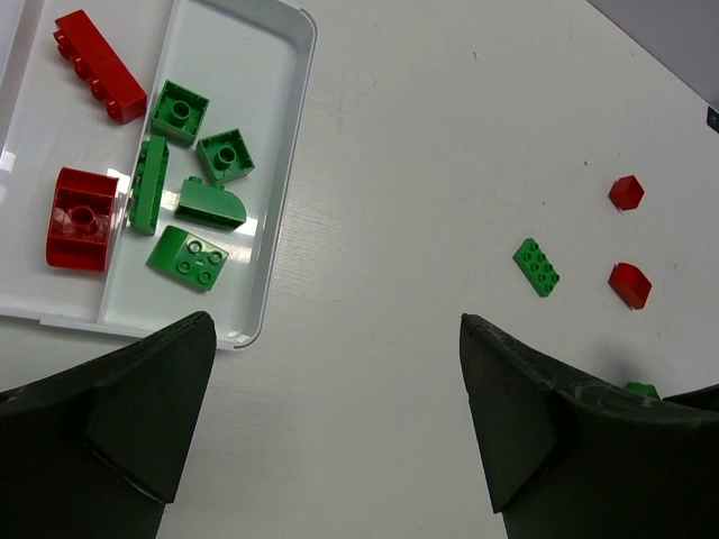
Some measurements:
With 12 o'clock as straight ahead, which is closer to the direction of the small green brick @ [530, 258] for a viewer in front of the camera looking back at it: 3 o'clock or 9 o'clock?
(a) 9 o'clock
(b) 3 o'clock
(a)
To move the white tray @ [240, 53] closer to the middle of the picture, which way would it have to go, right or left?
(a) right
(b) left
(a)
The white tray @ [240, 53] gets reached by a sideways scan starting at the image centre if the scan goes which way, left or right?
(a) right
(b) left
(b)
